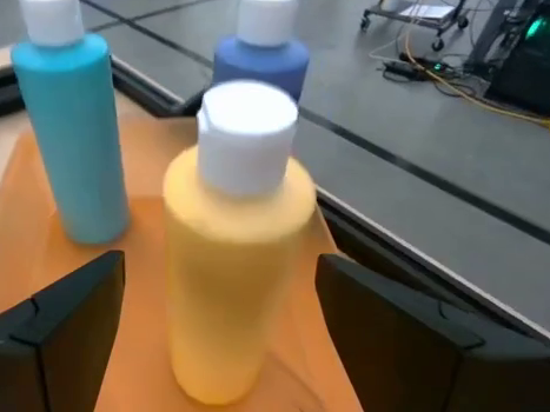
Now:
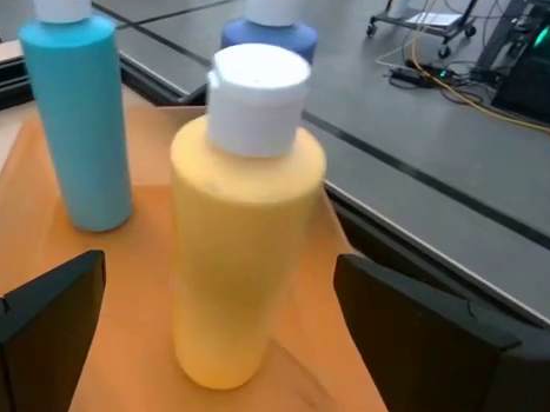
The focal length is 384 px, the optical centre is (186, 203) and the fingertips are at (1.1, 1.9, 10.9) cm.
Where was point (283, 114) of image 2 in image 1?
[271, 155]
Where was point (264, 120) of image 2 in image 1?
[252, 162]
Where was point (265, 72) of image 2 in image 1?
[253, 116]
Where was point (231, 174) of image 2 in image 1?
[221, 213]
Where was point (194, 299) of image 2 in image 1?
[189, 322]
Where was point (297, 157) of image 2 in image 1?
[288, 191]
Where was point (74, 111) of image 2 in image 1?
[69, 131]
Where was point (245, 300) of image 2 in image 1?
[239, 320]
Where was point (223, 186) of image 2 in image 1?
[213, 225]
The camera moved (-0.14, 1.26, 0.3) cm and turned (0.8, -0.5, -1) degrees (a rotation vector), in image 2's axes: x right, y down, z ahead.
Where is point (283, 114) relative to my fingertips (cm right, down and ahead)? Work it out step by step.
In image 1: (271, 155)
Lens distortion: small
With the camera's turn undone = (271, 155) rotated by (-0.8, 0.5, 1) degrees = (275, 162)
Shift in y = 162 − 114 = 48 px
Pixels from centre = 162 − 203 = -41 px
Depth = (focal length × move down − pixels from centre × move ahead) ÷ shift = (384 × 1.26 − (-41) × 0.3) ÷ 48 = (483.84 − (-12.3)) ÷ 48 = 496.14 ÷ 48 = 10.3 cm
Right of the camera = (x − centre x) × depth ÷ focal length = (283 − 186) × 10.3 ÷ 384 = 2.6 cm
Down from the camera = (y − centre y) × depth ÷ focal length = (114 − 203) × 10.3 ÷ 384 = -2.4 cm
Offset = (right, down, depth) − fingertips = (2.6, -2.4, 10.3) − (1.1, 1.9, 10.9) = (1.5, -4.3, -0.6) cm
Between the fingers? no
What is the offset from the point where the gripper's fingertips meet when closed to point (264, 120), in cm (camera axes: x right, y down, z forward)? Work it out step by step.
In image 1: (252, 162)
Lens distortion: small
With the camera's turn undone = (252, 162) rotated by (-0.8, 0.5, 1) degrees = (256, 169)
Shift in y = 169 − 120 = 49 px
Pixels from centre = 169 − 203 = -34 px
Depth = (focal length × move down − pixels from centre × move ahead) ÷ shift = (384 × 1.26 − (-34) × 0.3) ÷ 49 = (483.84 − (-10.2)) ÷ 49 = 494.04 ÷ 49 = 10.1 cm
Right of the camera = (x − centre x) × depth ÷ focal length = (264 − 186) × 10.1 ÷ 384 = 2.1 cm
Down from the camera = (y − centre y) × depth ÷ focal length = (120 − 203) × 10.1 ÷ 384 = -2.2 cm
Offset = (right, down, depth) − fingertips = (2.1, -2.2, 10.1) − (1.1, 1.9, 10.9) = (1.0, -4.1, -0.8) cm
Between the fingers? no
